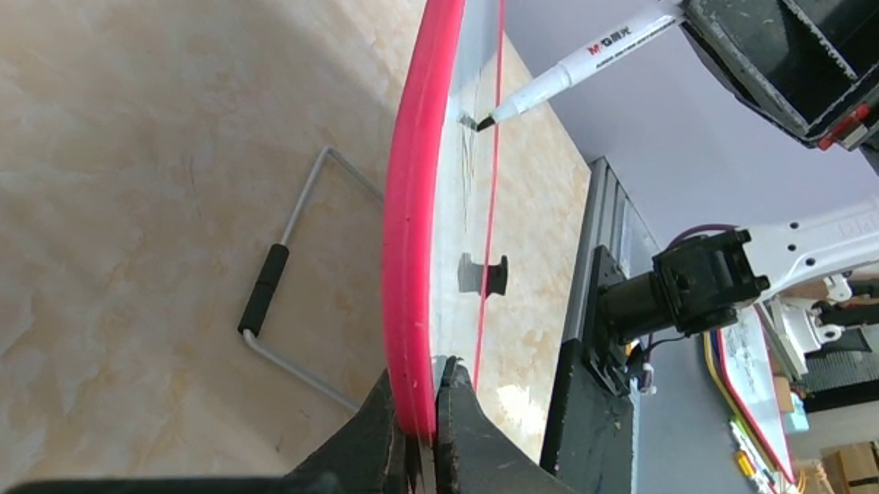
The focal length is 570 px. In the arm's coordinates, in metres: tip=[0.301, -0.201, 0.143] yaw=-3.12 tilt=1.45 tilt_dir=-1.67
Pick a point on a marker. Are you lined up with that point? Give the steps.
Marker: at (663, 15)
Where the gripper would land if it went straight down: (194, 467)
Error right in the image ≈ 0.042 m
Error up in the image ≈ 0.125 m
Image right, in the arm's axes = (cos(yaw), sin(yaw)) = (cos(-3.12), sin(-3.12)) = (-1.000, -0.022)
Image up, in the arm's axes = (-sin(yaw), cos(yaw)) = (0.022, -1.000)
Move = error right · image right + error up · image up = 0.042 · (-1.000, -0.022) + 0.125 · (0.022, -1.000) = (-0.039, -0.126) m
Target = tip + move = (0.301, -0.201) + (-0.039, -0.126) = (0.262, -0.327) m
Distance to move = √((-0.039)² + (-0.126)²) = 0.132 m
Lined up (within 0.02 m)? 0.132 ≥ 0.02, so no
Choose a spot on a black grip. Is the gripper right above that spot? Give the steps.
Black grip: at (268, 280)
Where the gripper would land if it went straight down: (194, 467)
Error right in the image ≈ 0.016 m
Error up in the image ≈ 0.095 m
Image right, in the arm's axes = (cos(yaw), sin(yaw)) = (cos(-3.12), sin(-3.12)) = (-1.000, -0.022)
Image up, in the arm's axes = (-sin(yaw), cos(yaw)) = (0.022, -1.000)
Move = error right · image right + error up · image up = 0.016 · (-1.000, -0.022) + 0.095 · (0.022, -1.000) = (-0.014, -0.095) m
Target = tip + move = (0.301, -0.201) + (-0.014, -0.095) = (0.287, -0.296) m
Distance to move = √((-0.014)² + (-0.095)²) = 0.096 m
Lined up (within 0.02 m)? 0.096 ≥ 0.02, so no
